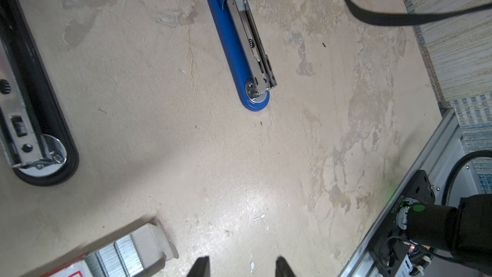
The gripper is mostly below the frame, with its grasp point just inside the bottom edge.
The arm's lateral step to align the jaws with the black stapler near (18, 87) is 13.7 cm left.
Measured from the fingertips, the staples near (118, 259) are 12.8 cm away.
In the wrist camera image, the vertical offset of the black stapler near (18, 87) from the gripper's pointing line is 6.5 cm up.
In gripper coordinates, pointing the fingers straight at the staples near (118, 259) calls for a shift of 9.9 cm left and 6.2 cm down.
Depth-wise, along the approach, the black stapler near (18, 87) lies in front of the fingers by 7.1 cm.
